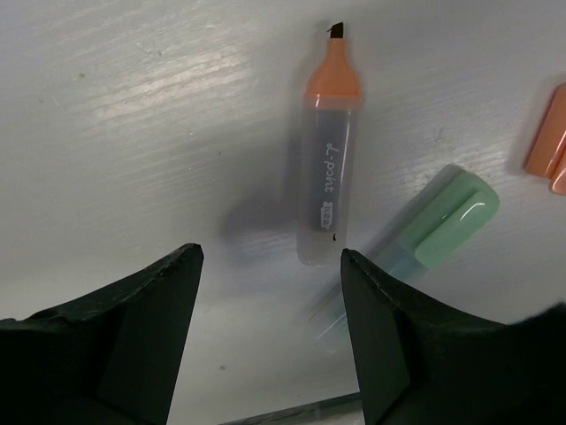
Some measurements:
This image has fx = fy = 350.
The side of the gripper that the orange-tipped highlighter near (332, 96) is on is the right.
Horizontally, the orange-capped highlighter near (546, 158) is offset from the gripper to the right.
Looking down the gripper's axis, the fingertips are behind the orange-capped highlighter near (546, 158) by 32 millimeters.
